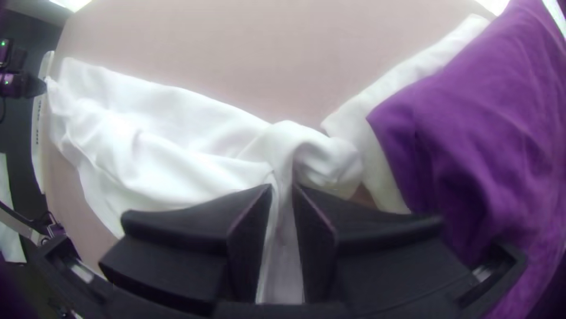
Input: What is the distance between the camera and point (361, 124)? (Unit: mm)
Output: The depth is 128 mm.
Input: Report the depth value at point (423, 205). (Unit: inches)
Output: That's 3.3 in.
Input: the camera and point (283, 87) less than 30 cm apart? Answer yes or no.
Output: Yes.
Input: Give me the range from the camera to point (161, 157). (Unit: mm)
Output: Maybe 146 mm.
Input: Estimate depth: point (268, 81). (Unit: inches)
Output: Roughly 6.4 in from the viewpoint.
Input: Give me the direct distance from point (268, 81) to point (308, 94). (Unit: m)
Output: It's about 0.035 m.
